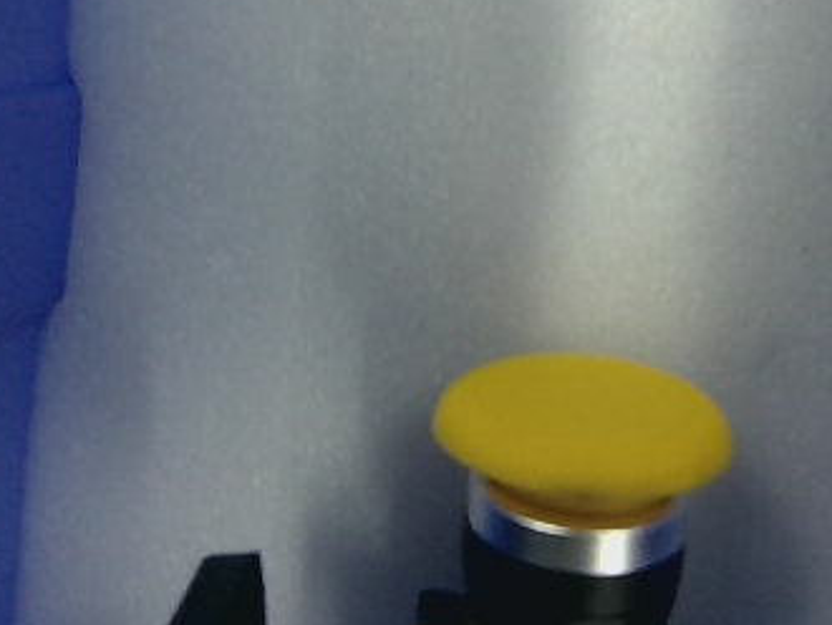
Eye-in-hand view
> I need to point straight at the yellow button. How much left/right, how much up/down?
Right by 0.002 meters, up by 0.022 meters
